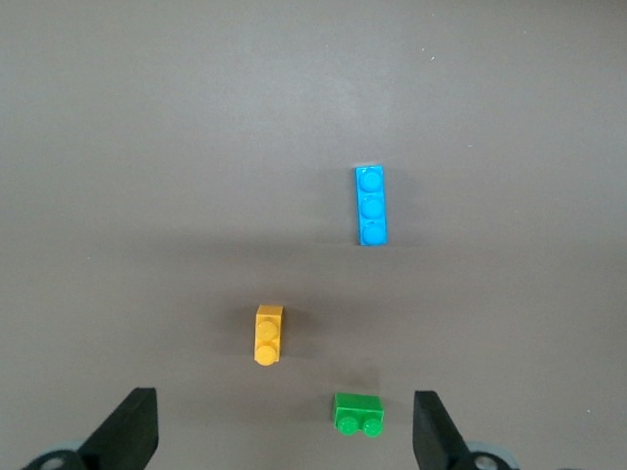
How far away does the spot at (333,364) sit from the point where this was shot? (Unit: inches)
23.3 inches
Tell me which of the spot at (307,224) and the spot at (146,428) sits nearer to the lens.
the spot at (146,428)
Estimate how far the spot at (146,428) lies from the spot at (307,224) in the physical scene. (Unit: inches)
16.8 inches
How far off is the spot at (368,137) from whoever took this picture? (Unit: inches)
21.3 inches
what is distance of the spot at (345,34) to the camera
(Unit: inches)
20.4 inches
